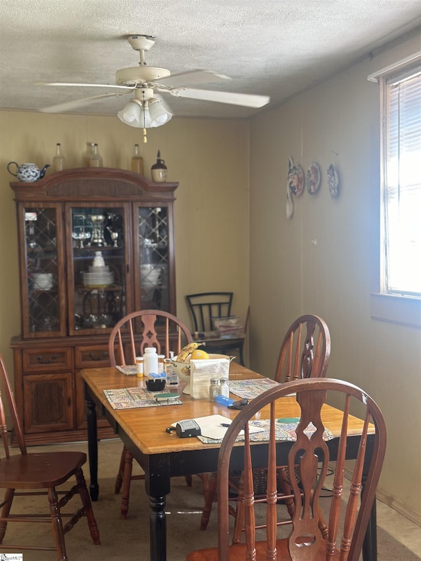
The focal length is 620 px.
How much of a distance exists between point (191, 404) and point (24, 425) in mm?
2329

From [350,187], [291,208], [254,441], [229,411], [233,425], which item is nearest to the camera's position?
[233,425]

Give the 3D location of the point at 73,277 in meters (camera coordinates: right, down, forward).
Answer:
(-1.02, -0.02, 4.64)

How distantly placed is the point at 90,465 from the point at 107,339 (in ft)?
4.34

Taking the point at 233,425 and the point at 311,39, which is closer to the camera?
the point at 233,425

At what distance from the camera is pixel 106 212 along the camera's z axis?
15.6 feet

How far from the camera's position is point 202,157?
209 inches

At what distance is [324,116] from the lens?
4047mm

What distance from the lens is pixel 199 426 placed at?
2.18 m

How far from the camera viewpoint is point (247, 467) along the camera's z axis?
1.64 metres

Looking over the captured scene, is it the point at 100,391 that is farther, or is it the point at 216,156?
the point at 216,156

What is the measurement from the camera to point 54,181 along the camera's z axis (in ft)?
14.9

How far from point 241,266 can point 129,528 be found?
2.79 m

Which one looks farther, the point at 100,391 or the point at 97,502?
the point at 97,502

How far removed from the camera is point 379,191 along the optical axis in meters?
3.40

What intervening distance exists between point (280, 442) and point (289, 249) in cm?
271

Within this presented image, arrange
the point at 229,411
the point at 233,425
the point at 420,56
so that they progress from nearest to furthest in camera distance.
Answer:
the point at 233,425, the point at 229,411, the point at 420,56

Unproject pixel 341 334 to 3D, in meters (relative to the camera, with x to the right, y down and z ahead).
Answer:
(0.81, 0.33, 3.86)

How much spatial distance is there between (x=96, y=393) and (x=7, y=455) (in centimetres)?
49

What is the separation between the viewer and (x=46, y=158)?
16.1 ft

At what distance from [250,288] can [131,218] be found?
1296 millimetres

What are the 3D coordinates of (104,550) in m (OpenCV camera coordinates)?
(-0.49, 1.26, 2.90)

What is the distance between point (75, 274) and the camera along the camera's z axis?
470 centimetres
